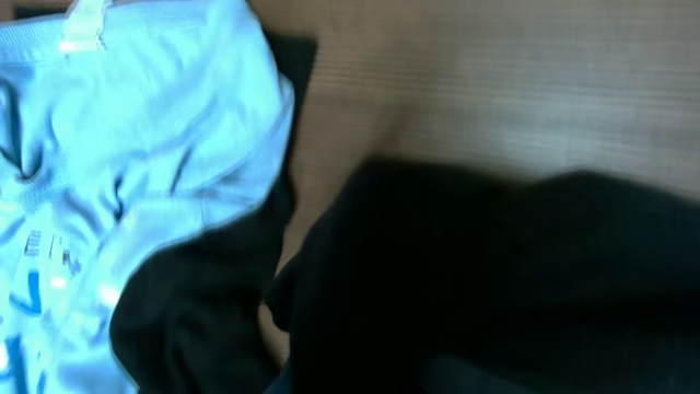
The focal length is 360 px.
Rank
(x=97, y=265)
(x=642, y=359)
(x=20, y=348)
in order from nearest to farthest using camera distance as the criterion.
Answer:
1. (x=642, y=359)
2. (x=97, y=265)
3. (x=20, y=348)

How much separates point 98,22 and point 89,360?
0.20 meters

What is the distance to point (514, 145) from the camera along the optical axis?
17.3 cm

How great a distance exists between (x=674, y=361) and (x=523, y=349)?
5.9 cm

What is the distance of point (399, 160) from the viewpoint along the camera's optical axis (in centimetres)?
18.7

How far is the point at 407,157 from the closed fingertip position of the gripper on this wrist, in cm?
11.1

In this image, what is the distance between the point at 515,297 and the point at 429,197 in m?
0.06

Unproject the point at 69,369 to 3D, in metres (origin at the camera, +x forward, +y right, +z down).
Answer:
(0.212, -0.170, 0.103)

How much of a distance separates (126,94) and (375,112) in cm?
14.4

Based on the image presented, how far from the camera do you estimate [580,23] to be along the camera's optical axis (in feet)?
0.53

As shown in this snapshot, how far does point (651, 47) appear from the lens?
0.511 feet

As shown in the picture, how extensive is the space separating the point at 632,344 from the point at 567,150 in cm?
9.1

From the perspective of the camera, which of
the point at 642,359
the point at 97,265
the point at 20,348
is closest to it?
the point at 642,359

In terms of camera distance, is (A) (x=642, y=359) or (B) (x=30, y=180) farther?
(B) (x=30, y=180)

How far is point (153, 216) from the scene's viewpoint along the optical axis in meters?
0.19

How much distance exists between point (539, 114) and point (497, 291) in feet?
0.29

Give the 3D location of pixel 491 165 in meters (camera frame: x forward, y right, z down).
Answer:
(0.177, 0.070, -0.016)

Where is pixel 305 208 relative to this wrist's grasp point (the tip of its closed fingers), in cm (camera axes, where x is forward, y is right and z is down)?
(10.8, -2.5, -2.8)

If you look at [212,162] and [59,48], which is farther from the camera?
[59,48]

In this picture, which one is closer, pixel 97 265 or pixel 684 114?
pixel 684 114

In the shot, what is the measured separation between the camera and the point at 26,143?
214mm

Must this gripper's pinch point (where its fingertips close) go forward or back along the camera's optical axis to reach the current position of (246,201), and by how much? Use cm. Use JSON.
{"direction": "forward", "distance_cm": 8.7}

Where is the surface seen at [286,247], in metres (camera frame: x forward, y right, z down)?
(0.209, -0.039, 0.029)

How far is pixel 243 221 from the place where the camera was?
187 millimetres

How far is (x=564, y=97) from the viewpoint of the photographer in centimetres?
16.6

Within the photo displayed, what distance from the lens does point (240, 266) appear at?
200mm

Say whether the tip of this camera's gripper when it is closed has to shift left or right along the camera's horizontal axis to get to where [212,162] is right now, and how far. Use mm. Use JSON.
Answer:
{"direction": "left", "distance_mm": 69}
